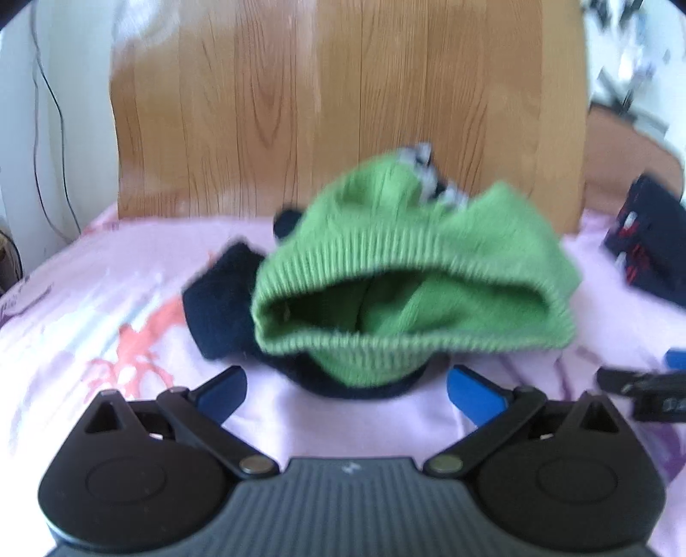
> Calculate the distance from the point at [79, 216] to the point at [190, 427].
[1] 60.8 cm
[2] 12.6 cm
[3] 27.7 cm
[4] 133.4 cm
1
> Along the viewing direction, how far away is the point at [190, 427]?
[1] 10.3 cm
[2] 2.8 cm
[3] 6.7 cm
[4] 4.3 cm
3
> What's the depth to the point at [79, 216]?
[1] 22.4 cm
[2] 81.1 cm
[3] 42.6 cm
3
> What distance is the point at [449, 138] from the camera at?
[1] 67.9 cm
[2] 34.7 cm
2
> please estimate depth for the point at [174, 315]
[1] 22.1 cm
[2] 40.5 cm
1
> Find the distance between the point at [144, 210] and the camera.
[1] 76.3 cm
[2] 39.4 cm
2
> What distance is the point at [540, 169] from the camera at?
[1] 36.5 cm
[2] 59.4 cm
1
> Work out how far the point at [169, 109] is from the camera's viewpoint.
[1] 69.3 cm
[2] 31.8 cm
2
